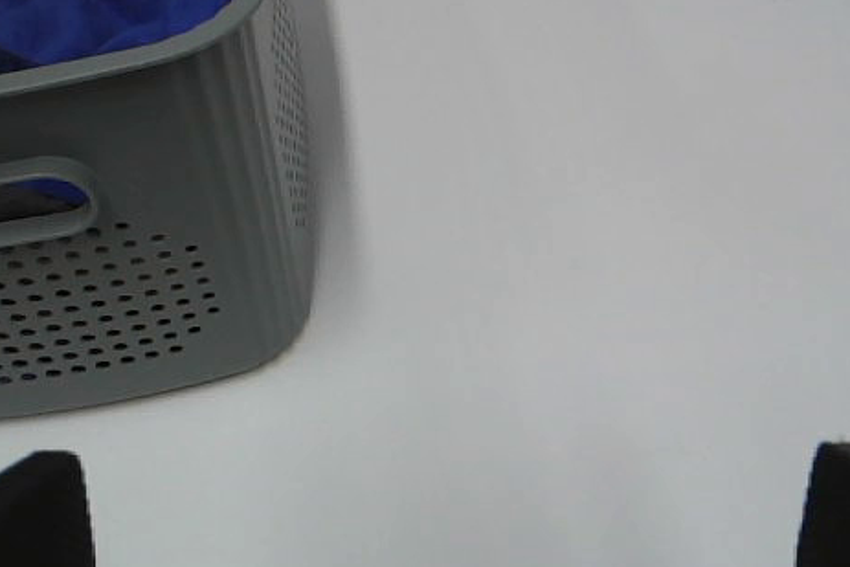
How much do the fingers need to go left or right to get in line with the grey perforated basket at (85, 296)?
Maybe 14.0 centimeters to the left.
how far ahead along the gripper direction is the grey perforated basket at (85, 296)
It's 23.5 centimeters.
